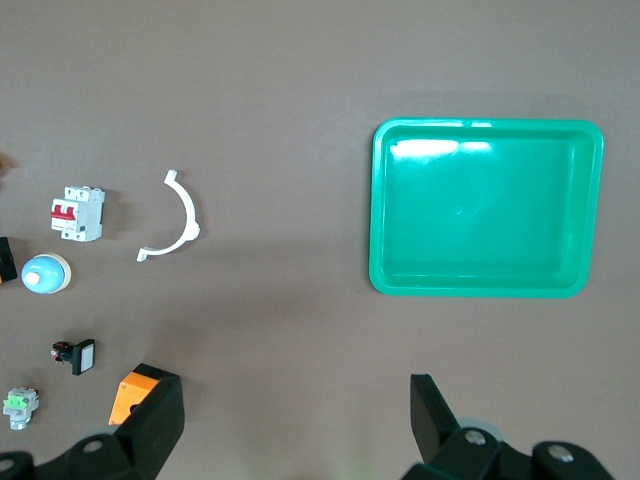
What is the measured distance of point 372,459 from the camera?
0.670 metres

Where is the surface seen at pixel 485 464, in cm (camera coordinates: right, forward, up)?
(4.0, 9.4, -5.4)

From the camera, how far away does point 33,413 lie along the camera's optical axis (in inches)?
26.42

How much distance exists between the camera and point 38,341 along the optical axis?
2.130 ft

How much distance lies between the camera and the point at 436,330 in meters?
0.629

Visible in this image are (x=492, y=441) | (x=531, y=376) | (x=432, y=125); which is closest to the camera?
(x=492, y=441)

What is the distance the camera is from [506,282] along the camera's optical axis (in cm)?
60.0

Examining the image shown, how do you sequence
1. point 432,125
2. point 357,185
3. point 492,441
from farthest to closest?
1. point 357,185
2. point 432,125
3. point 492,441

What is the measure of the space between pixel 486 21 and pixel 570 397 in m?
0.613

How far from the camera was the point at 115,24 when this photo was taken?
1.858 feet

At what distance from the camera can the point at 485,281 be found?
0.602 meters

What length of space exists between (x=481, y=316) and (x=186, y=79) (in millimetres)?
589

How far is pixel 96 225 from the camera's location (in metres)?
0.600

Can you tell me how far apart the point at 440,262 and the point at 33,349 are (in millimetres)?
696

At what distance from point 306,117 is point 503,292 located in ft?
1.320

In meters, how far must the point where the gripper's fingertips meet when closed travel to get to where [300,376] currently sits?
0.513

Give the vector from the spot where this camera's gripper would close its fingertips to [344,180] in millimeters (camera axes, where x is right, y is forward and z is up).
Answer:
(45, 432, 154)

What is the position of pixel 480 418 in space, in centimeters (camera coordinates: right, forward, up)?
(26.8, 65.2, -30.0)

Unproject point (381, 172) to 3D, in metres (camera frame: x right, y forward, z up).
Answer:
(0.086, 0.565, 0.101)

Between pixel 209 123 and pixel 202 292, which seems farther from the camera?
pixel 202 292

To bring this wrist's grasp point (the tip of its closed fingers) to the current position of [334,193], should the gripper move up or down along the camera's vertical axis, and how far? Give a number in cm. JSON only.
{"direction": "up", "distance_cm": 13.4}

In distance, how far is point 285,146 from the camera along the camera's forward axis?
0.589 m

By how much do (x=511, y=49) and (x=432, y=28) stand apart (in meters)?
0.120

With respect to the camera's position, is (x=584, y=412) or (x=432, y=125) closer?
(x=432, y=125)

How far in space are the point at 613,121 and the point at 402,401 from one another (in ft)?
1.789

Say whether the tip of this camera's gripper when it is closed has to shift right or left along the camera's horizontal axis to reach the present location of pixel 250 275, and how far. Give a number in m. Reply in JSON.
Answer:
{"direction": "left", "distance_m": 0.105}
